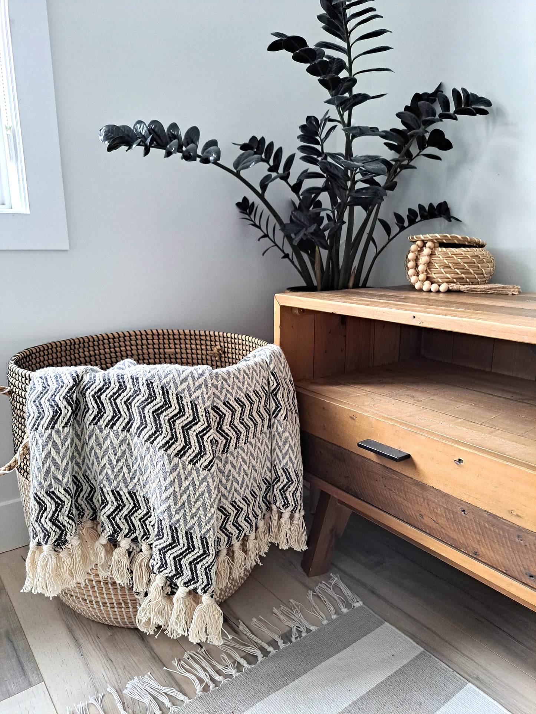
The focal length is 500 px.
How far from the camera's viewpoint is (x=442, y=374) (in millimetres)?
1207

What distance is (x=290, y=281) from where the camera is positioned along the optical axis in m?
1.51

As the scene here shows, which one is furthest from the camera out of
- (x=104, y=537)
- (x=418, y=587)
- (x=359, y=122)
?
(x=359, y=122)

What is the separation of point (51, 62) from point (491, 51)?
1008 millimetres

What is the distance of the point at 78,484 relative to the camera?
30.5 inches

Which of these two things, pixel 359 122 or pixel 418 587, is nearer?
pixel 418 587

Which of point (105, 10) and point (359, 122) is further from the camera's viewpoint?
point (359, 122)

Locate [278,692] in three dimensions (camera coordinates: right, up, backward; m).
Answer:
(0.02, -0.54, -0.80)

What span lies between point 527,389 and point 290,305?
549mm

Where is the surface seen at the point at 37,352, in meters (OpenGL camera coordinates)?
(-0.48, 0.01, -1.02)

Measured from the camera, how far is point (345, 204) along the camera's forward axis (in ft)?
3.60

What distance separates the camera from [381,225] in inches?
58.2

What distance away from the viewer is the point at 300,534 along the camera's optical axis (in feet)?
3.04

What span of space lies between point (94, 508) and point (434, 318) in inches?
24.3

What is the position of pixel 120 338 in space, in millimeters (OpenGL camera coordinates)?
(-348, 43, -1172)

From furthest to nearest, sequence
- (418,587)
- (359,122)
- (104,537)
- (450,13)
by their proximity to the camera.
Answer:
(359,122)
(450,13)
(418,587)
(104,537)

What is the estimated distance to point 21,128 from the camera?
1036 mm

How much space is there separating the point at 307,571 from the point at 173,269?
0.79 m

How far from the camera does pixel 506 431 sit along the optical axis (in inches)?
32.0

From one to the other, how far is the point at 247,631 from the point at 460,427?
0.54 m

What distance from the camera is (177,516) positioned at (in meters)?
0.73

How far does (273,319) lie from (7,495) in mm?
785

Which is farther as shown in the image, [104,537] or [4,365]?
[4,365]
